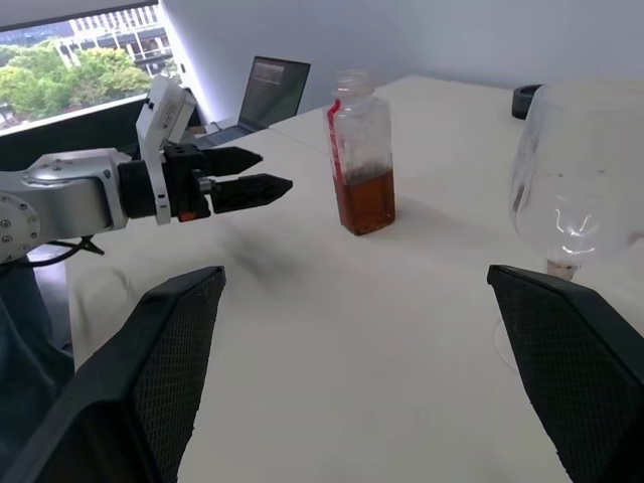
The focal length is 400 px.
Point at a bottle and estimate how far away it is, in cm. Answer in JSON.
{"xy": [358, 120], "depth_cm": 34.7}
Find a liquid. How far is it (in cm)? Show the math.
Location: (365, 201)
Opposite edges: (339, 208), (394, 199)
Span in the image = sqrt((394 - 339)^2 + (208 - 199)^2) = 56 px
Actual span ≈ 5.7 cm
Distance from the camera = focal length * actual span / span in the image = 400 * 5.7 / 56 = 40.7 cm
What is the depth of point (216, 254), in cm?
43.9
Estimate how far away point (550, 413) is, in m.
0.076
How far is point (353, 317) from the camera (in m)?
0.332
